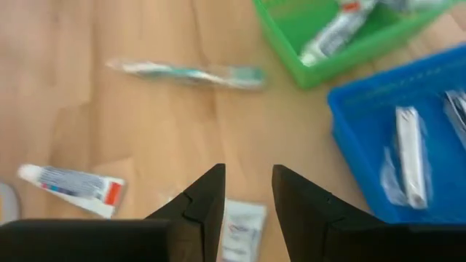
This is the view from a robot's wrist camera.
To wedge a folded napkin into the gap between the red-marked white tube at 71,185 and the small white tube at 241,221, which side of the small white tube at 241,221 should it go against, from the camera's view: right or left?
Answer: left
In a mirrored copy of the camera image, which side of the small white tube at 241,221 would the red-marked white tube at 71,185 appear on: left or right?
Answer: right
